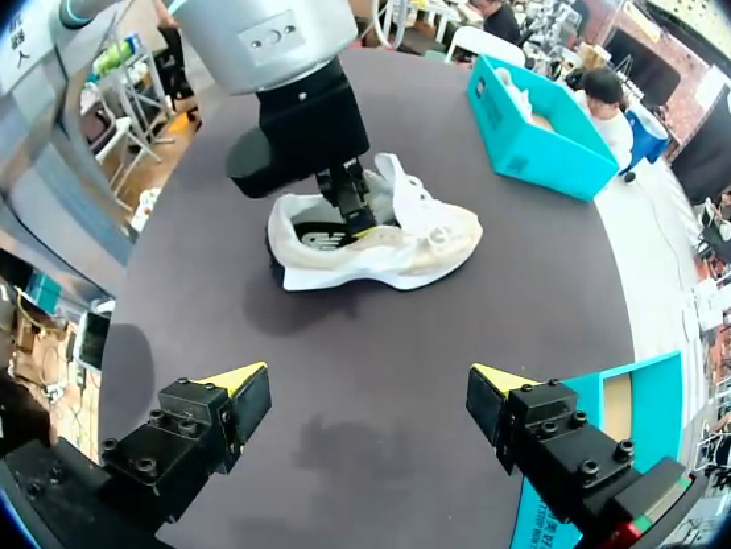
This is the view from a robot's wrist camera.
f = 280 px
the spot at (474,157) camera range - 20.0 inches.
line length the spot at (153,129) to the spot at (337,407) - 95.1 inches.
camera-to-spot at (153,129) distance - 59.0 inches.
